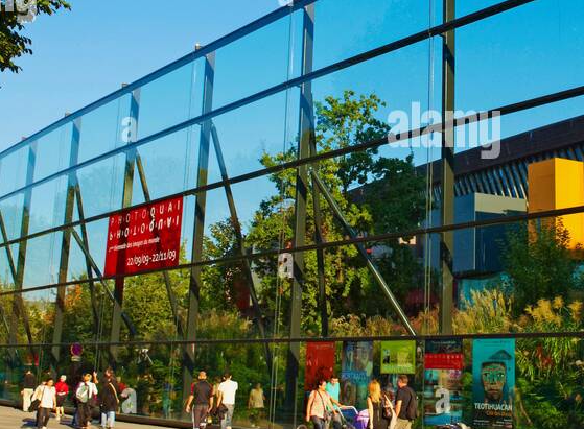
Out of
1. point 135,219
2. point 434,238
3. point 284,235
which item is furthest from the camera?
point 135,219

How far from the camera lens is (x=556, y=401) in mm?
18252

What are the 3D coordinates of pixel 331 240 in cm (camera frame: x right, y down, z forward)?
(108, 70, 2501)

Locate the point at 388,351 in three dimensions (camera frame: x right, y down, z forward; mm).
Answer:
(2323, 3293, 22401)

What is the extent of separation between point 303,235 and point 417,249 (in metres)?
4.92

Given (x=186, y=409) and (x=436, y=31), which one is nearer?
(x=436, y=31)

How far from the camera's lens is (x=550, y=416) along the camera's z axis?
18330 millimetres

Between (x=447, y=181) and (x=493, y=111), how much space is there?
6.59ft

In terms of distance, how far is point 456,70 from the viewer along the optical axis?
21687mm

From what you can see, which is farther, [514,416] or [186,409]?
[186,409]

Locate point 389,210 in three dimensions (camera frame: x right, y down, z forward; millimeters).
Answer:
(2428, -101, 23129)

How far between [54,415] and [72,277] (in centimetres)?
637

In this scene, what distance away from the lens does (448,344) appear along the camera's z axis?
2070 cm

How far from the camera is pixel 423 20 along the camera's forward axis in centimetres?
2274

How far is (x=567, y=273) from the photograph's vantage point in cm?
1833

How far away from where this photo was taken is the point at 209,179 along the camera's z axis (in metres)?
30.6

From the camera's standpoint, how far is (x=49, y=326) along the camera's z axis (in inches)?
1611

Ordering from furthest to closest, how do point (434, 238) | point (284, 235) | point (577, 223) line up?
point (284, 235) > point (434, 238) > point (577, 223)

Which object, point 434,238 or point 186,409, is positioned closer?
point 434,238

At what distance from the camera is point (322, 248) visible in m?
25.2

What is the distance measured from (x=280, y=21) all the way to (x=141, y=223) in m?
9.82

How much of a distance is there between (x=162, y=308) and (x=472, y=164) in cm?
1498

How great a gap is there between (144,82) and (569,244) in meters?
21.5
